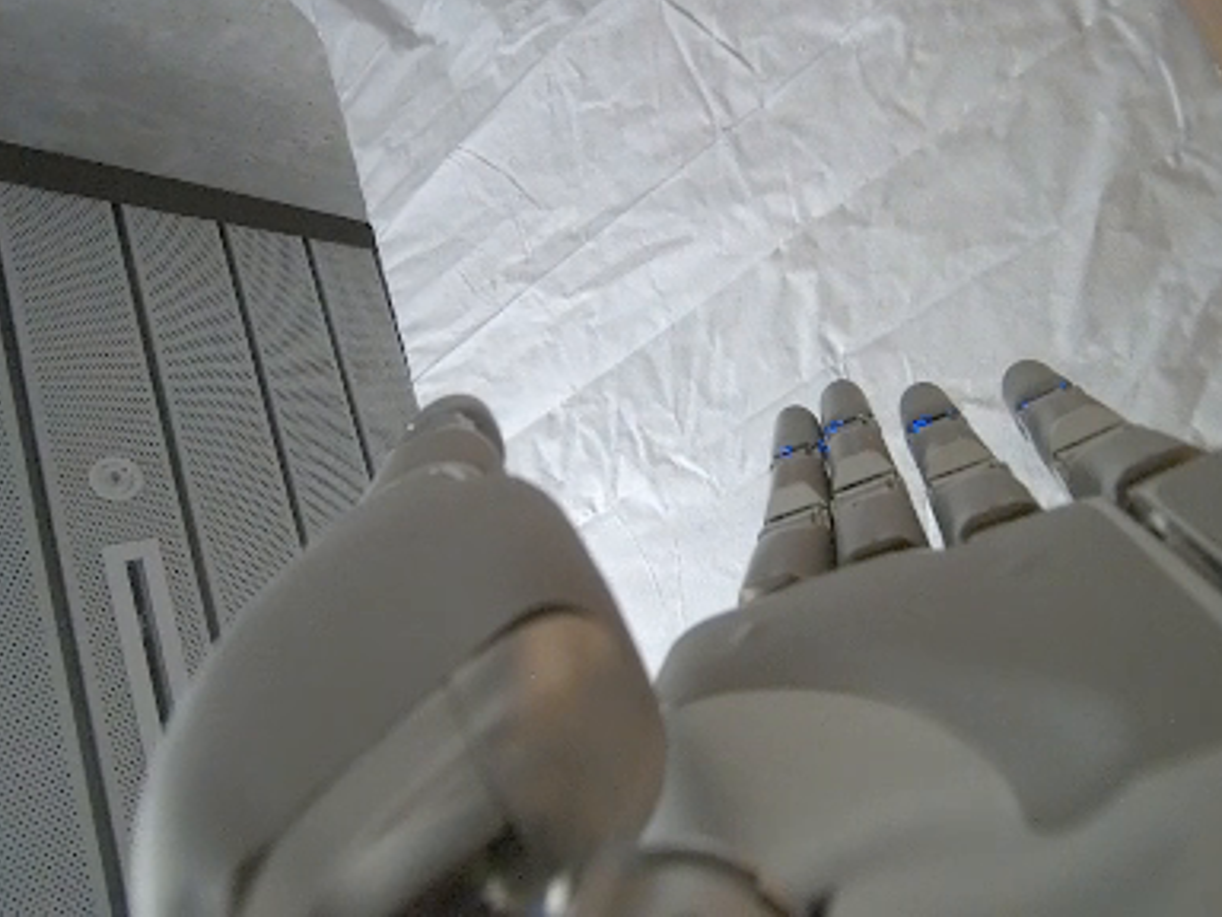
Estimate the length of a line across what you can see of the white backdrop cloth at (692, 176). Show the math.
Actual span ≈ 86.1 cm
Endpoints: (382, 255), (1200, 48)
Apparent span = √((1200 - 382)² + (255 - 48)²) = 844 px
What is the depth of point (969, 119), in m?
0.581
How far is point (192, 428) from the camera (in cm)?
135.2
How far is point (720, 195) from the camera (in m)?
0.679
